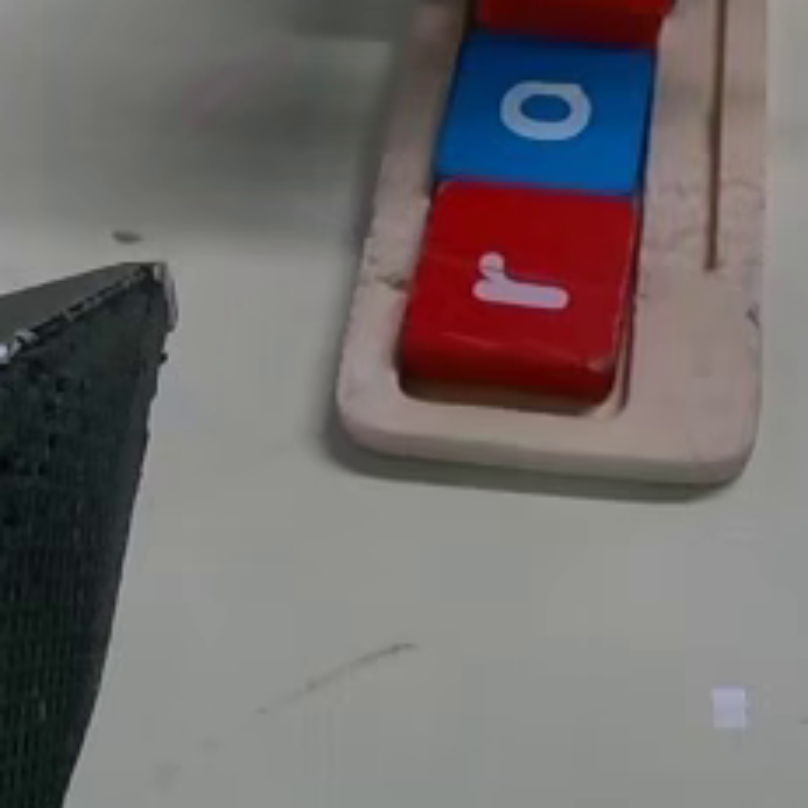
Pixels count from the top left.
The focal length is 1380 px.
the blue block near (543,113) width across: 3.1 cm
